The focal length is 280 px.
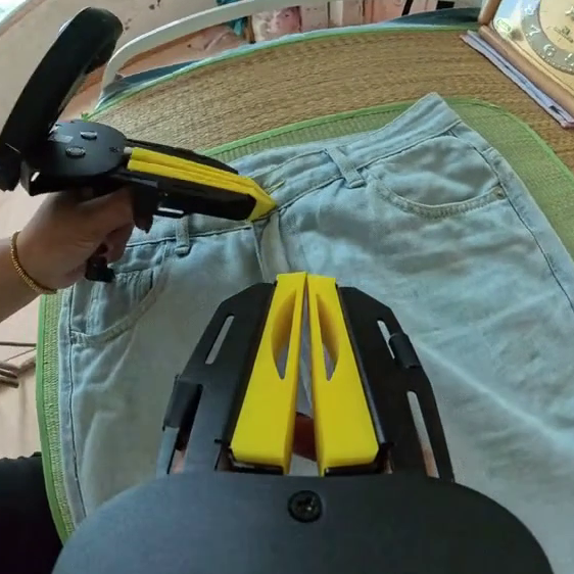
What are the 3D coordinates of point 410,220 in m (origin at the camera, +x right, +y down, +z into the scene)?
(0.114, -0.063, 0.245)

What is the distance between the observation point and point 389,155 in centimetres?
27.7

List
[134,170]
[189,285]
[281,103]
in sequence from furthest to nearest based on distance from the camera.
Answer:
[281,103] → [189,285] → [134,170]

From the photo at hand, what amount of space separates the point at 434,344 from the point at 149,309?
0.253 meters

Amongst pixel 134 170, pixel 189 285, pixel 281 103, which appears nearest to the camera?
pixel 134 170

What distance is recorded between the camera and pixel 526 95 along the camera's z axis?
1.059 feet

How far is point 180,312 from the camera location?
24.9cm

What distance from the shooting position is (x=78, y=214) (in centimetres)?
15.3

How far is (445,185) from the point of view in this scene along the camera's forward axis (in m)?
0.258

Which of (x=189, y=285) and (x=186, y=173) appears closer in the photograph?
(x=186, y=173)

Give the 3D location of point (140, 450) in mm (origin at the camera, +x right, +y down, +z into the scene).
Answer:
(-130, 142, 208)

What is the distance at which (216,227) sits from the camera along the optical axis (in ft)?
0.912

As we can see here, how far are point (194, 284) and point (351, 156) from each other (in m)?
0.212

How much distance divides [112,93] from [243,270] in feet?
1.752

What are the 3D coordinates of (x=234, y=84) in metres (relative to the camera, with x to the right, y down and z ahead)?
(-0.091, -0.328, 0.392)

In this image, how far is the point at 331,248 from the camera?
9.81 inches

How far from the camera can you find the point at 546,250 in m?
0.219

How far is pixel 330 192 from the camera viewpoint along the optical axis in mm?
268

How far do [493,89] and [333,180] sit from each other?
38.4 cm

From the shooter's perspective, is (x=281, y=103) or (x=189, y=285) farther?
(x=281, y=103)

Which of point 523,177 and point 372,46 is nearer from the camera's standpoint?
point 523,177

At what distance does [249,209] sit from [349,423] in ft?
0.578

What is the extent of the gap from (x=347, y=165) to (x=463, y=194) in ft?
0.419
